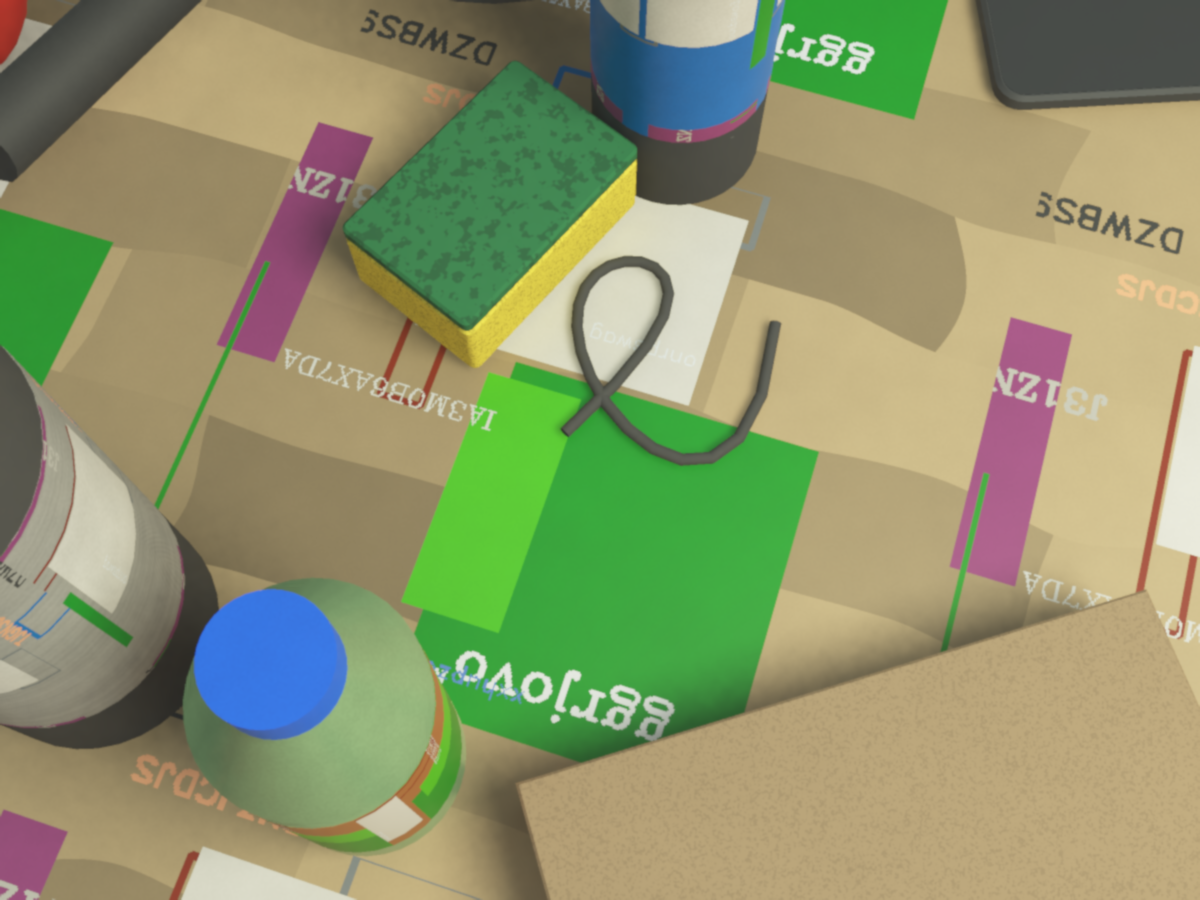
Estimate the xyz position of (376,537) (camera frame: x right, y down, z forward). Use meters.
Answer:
(-0.072, 0.028, 0.455)

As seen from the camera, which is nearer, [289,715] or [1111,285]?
[289,715]

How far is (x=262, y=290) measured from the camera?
0.49 metres

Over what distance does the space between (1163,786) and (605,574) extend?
17.4cm

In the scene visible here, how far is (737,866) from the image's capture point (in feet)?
1.26

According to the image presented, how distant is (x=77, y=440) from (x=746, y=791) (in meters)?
0.20

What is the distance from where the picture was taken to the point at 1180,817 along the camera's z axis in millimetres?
389

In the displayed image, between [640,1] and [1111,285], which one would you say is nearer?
[640,1]

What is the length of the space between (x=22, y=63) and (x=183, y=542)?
143 millimetres

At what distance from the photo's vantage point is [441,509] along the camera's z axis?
0.46 m

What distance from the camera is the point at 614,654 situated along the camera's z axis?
0.44 metres

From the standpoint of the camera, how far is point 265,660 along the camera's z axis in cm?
29.7

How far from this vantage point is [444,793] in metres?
0.40

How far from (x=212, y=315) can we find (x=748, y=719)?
0.750 ft

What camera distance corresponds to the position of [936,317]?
48.2 centimetres

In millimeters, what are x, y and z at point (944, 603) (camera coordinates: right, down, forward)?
(109, 49, 447)

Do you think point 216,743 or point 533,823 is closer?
point 216,743
